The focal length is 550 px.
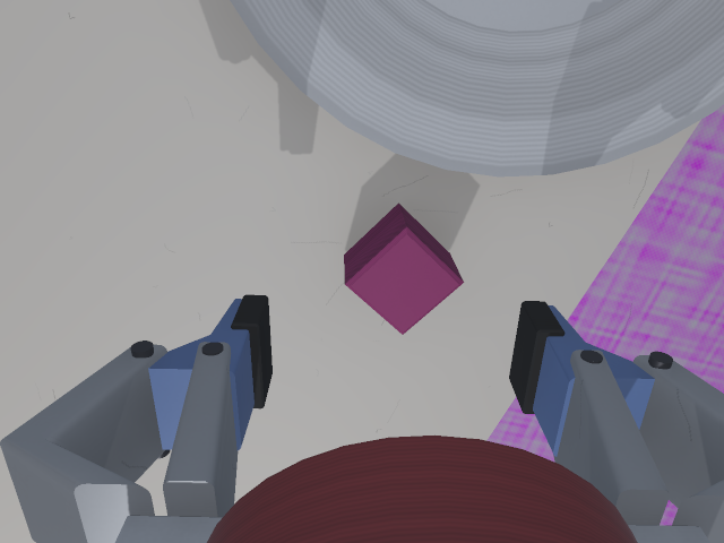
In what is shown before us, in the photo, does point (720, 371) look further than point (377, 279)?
Yes

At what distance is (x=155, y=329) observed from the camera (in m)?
0.205

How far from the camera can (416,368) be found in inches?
8.52

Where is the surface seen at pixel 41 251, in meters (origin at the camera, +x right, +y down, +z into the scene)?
(-0.111, -0.007, 0.190)

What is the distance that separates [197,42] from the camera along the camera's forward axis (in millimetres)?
165

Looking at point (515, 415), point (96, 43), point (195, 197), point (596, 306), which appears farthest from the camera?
point (515, 415)

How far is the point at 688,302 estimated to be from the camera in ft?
0.689

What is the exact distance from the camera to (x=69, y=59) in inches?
6.50

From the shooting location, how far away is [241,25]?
163mm

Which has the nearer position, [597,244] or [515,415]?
[597,244]

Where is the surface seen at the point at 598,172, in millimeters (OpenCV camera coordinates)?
(81, -34, 186)

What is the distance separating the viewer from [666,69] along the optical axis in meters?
0.161

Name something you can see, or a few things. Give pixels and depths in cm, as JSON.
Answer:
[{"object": "cube", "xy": [401, 269], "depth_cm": 16.9}]

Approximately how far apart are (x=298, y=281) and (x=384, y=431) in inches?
3.05

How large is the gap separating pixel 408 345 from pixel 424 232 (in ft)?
0.165

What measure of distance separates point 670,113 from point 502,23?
5.7cm

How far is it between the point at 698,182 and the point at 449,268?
0.096 metres

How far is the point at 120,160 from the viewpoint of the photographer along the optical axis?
0.178 metres
